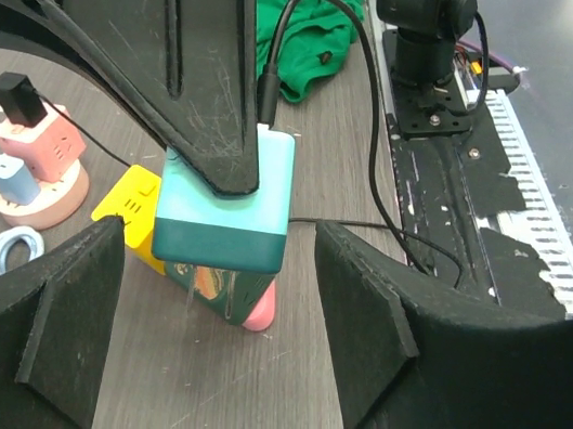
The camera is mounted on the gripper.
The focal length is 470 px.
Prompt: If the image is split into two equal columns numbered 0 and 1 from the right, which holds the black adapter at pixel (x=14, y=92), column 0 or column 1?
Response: Column 1

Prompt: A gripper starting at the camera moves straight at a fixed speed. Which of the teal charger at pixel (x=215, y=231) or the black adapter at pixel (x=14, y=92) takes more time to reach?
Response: The black adapter

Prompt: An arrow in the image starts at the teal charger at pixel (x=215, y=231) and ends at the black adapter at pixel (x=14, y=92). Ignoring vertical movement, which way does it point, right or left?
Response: Left

